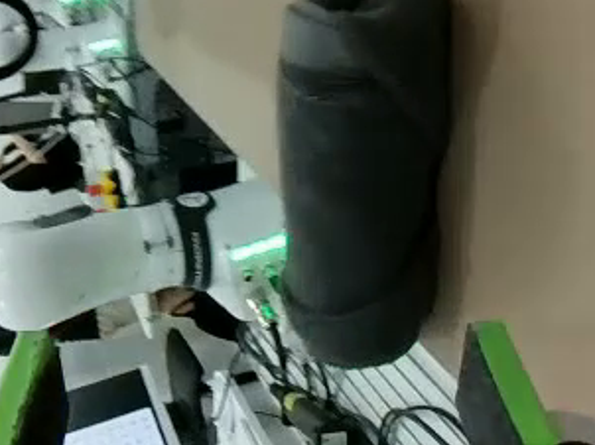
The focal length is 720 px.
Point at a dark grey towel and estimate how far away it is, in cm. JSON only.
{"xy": [363, 56], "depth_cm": 29.2}
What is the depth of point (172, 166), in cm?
191.1
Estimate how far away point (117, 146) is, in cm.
204.6
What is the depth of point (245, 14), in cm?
57.3
